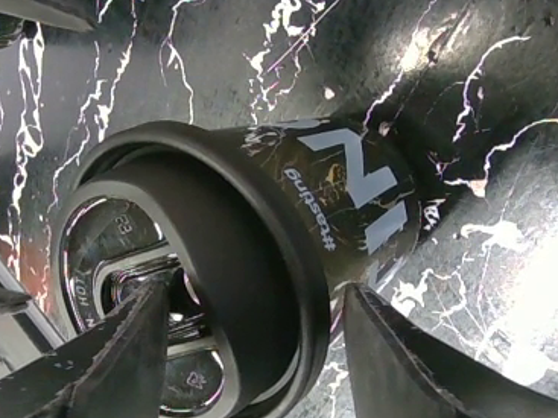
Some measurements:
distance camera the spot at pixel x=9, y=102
0.387 m.
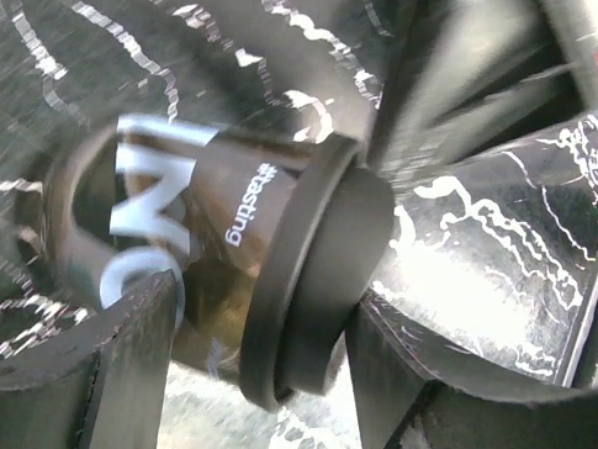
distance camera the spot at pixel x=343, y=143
0.139 m.
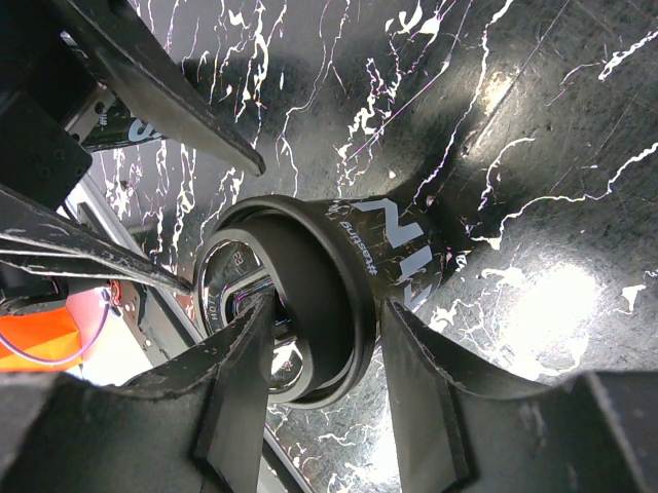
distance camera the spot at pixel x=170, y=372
0.079 m.
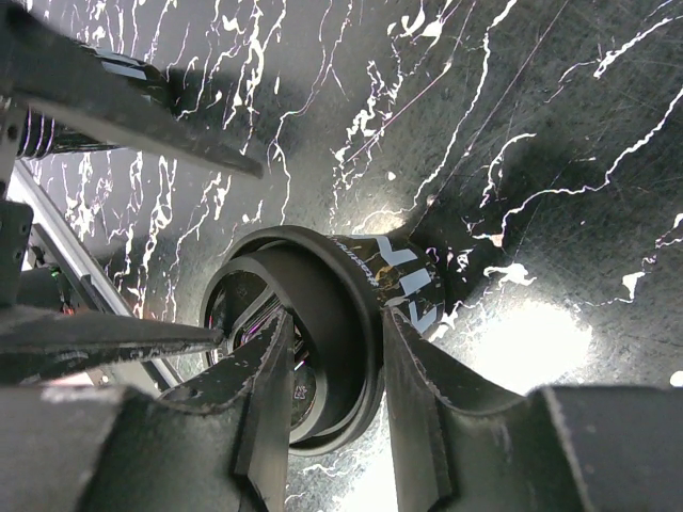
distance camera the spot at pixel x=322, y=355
0.134 m.
